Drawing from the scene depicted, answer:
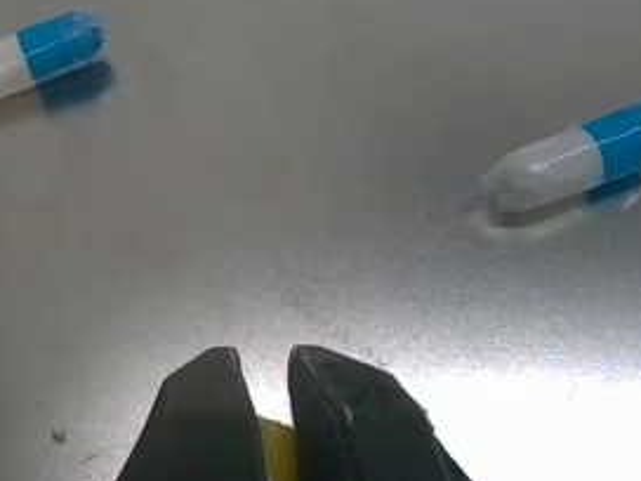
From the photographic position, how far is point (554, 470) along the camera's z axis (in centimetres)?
10.3

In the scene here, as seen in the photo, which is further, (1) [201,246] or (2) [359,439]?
(1) [201,246]

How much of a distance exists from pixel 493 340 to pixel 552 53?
0.143 ft

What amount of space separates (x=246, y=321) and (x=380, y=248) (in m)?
0.019

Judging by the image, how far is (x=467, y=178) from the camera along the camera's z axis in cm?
12.2

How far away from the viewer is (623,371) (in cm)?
10.8

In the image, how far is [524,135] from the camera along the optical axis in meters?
0.125

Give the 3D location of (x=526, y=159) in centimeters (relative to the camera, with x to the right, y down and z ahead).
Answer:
(2.4, -1.0, 11.6)

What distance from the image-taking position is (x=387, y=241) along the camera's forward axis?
11.7cm

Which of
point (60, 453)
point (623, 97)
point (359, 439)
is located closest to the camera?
point (359, 439)

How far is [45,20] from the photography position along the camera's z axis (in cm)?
13.7

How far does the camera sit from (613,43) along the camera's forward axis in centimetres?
13.2

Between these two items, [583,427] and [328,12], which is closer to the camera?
[583,427]

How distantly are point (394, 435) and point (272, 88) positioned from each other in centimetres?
6.4

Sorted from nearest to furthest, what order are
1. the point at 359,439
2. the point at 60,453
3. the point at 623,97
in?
the point at 359,439
the point at 60,453
the point at 623,97

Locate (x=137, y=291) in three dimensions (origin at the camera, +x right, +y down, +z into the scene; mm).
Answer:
(-23, 6, 114)

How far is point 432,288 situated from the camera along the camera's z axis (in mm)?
114

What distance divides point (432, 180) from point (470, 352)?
0.94 inches

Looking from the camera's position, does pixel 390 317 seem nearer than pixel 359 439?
No

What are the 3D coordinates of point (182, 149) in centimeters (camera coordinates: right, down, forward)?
(-1.9, -1.2, 12.4)

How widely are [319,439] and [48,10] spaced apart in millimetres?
85

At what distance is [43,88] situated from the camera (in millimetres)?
130

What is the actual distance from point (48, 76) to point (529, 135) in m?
0.064
